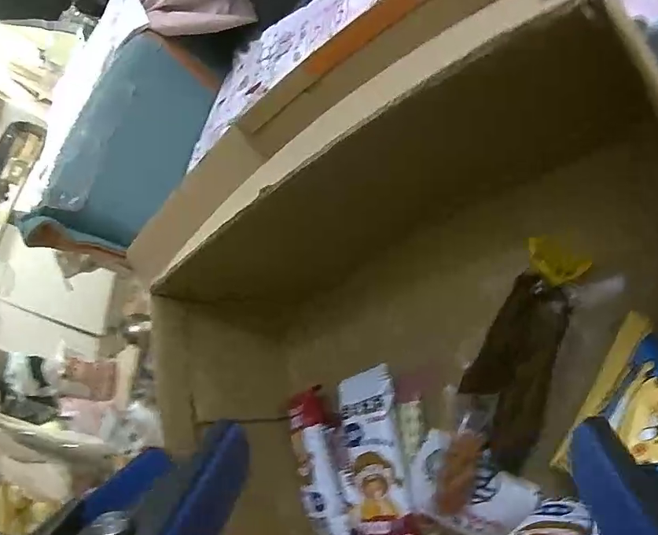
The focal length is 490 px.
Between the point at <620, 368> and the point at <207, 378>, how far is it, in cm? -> ~23.0 cm
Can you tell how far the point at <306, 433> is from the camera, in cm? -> ~28.4 cm
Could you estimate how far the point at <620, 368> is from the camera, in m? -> ~0.171 m
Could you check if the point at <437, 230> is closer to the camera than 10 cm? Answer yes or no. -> no
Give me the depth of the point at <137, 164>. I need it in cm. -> ~65.9 cm
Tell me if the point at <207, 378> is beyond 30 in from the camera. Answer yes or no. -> no
